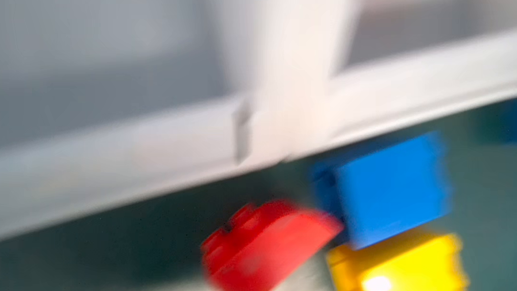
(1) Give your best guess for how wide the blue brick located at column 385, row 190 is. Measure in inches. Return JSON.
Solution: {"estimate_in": 1.3}
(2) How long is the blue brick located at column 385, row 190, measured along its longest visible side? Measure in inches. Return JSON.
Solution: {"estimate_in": 1.9}
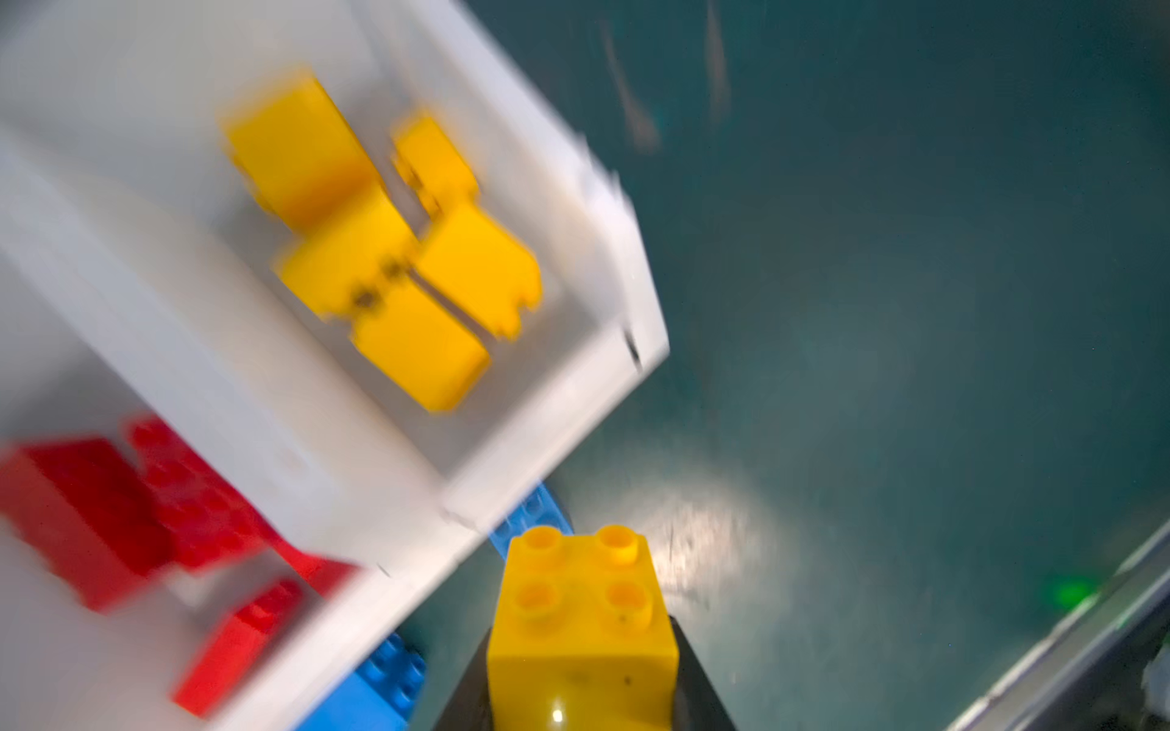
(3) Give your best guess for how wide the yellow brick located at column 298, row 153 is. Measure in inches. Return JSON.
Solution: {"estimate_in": 1.6}
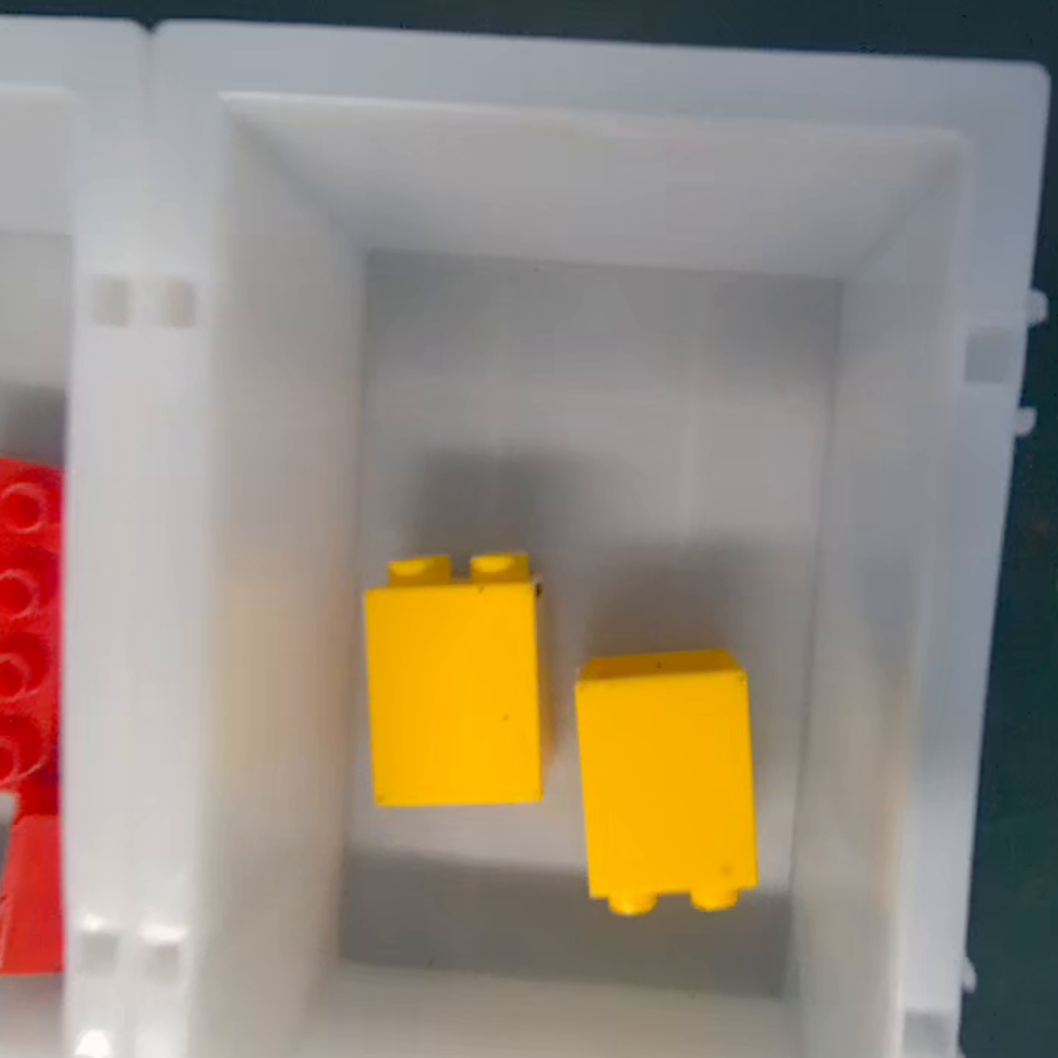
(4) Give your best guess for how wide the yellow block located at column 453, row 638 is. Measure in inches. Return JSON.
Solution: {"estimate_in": 1.3}
